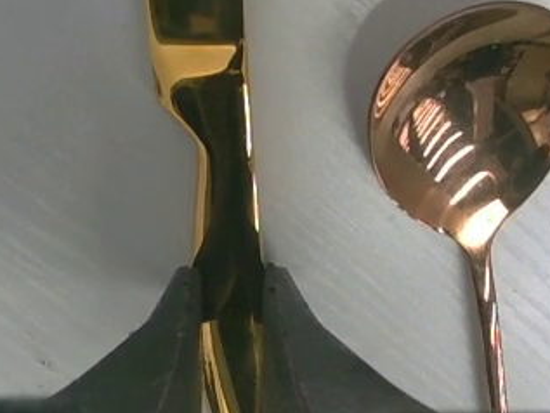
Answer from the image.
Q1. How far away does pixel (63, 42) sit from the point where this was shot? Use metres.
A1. 0.127 m

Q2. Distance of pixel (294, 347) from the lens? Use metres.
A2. 0.097 m

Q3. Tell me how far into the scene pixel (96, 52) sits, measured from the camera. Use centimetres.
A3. 12.8 cm

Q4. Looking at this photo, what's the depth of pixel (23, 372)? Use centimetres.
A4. 16.1 cm

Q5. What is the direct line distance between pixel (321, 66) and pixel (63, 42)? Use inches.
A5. 2.0 in

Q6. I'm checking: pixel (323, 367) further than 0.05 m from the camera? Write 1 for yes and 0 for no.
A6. 1

